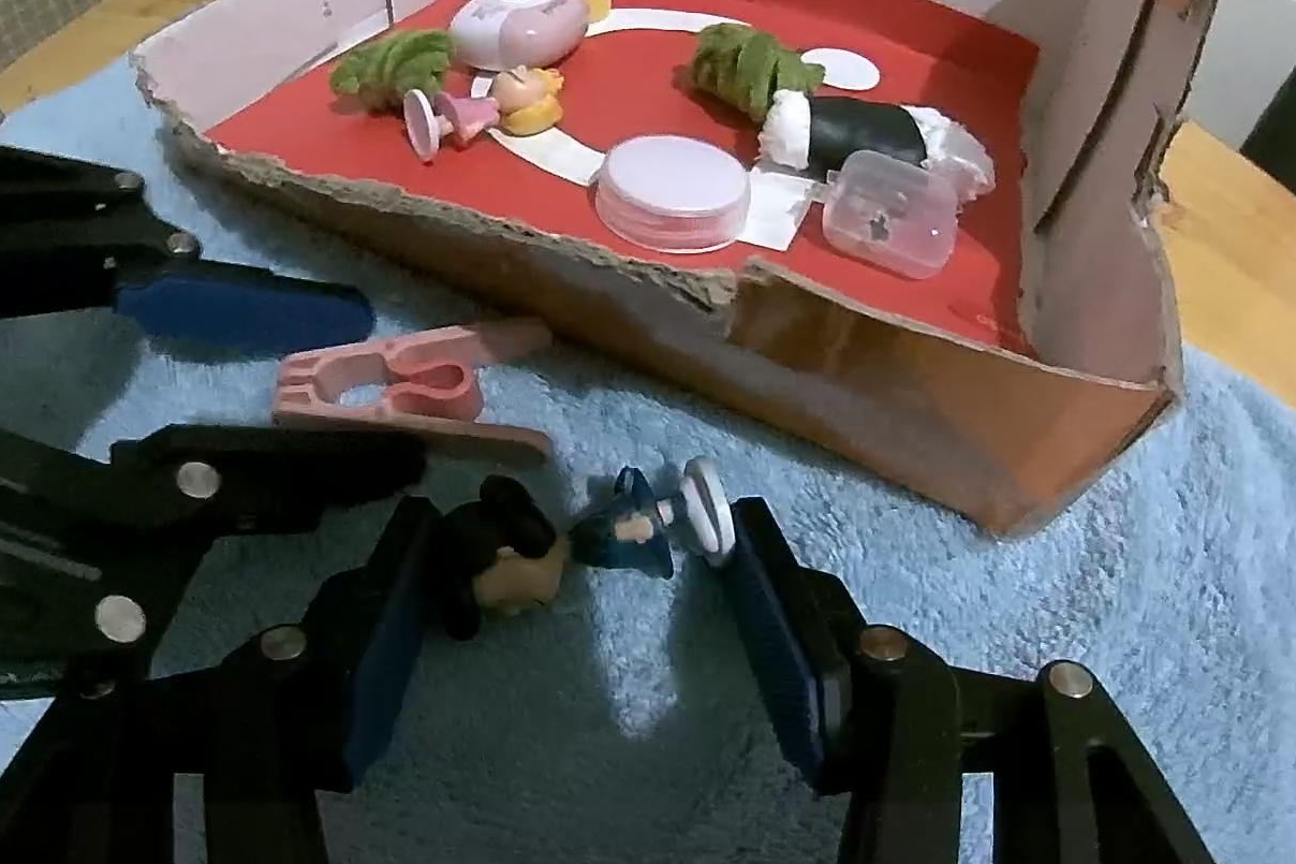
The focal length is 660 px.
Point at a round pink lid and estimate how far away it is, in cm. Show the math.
Position in the image: (675, 188)
Opposite edges: (597, 178), (748, 209)
Apparent size = √((748 − 597)² + (209 − 178)²) = 154 px
Actual size ≈ 3.8 cm
Depth = focal length × actual size / apparent size = 660 × 3.8 / 154 = 16.3 cm
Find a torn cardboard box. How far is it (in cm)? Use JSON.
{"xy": [904, 400], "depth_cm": 9.6}
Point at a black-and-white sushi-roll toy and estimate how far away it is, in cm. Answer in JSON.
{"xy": [860, 127], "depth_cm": 16.8}
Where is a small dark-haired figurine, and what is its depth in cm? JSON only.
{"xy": [585, 545], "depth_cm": 11.1}
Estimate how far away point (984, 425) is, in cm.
9.0
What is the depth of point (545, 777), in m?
0.094
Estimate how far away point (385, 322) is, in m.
0.153
